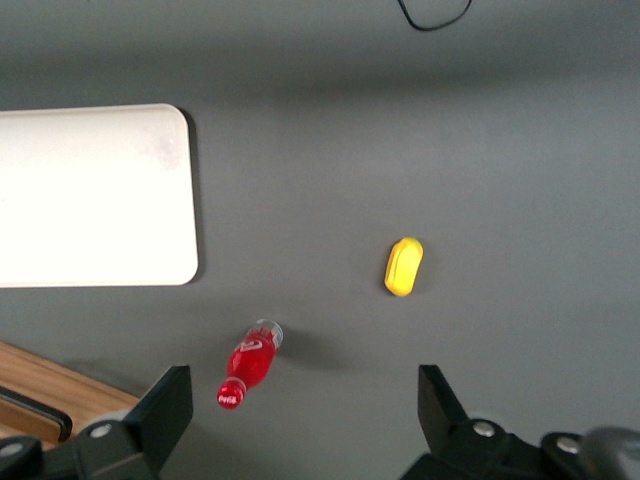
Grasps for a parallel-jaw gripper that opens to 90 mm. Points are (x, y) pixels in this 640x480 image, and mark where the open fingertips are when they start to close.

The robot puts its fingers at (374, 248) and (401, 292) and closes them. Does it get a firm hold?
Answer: No

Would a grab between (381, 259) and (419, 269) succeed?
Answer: Yes

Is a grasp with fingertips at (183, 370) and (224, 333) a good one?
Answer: No

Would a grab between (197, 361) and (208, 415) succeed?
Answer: No

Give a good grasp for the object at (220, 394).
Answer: [[226, 360], [238, 411]]

